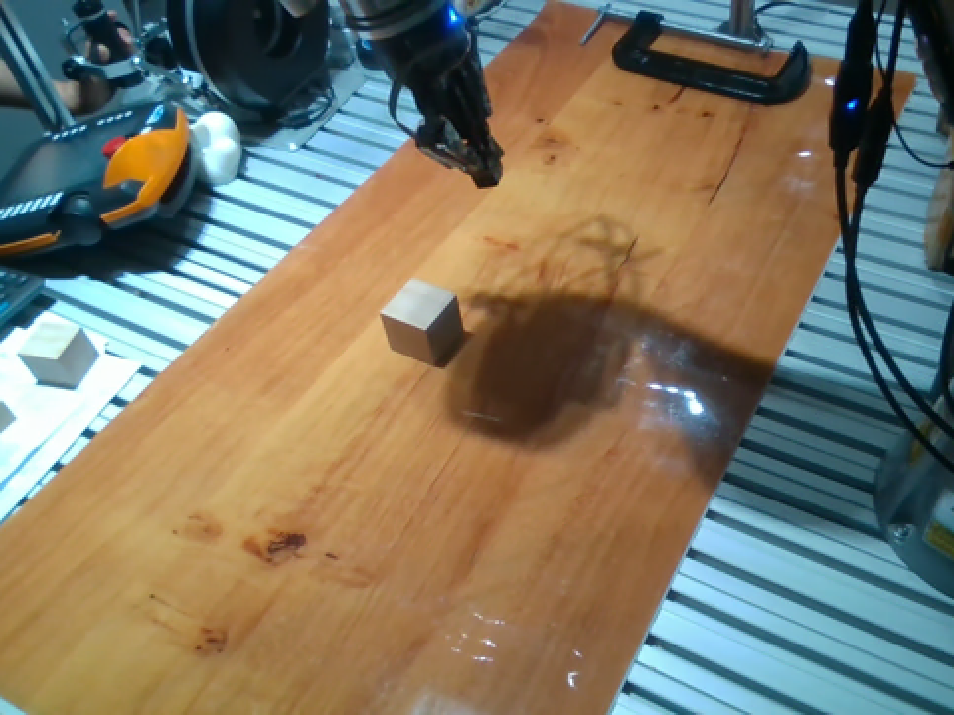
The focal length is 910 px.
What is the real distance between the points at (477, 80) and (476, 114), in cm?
3.7
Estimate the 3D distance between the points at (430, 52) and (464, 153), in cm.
9.3
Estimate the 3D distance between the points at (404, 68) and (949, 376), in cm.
49.4
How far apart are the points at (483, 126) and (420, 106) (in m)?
0.080
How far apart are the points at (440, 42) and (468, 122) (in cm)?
8.0
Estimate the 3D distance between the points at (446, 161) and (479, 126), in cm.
5.1
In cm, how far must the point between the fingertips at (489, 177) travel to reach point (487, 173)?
2.0
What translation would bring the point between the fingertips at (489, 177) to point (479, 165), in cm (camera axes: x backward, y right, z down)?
3.3, -0.5, -0.4
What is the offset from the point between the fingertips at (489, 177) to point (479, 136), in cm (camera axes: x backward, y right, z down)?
2.7, -0.6, -3.3
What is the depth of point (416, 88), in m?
0.744
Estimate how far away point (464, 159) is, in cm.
78.9
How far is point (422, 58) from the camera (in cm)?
72.5
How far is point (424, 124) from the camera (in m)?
0.757
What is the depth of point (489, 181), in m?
0.840
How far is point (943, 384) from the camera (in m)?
0.715
